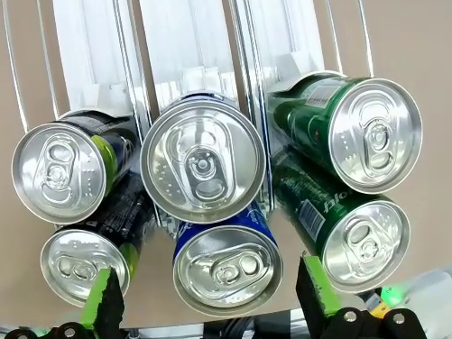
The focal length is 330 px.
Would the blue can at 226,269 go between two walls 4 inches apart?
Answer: Yes.
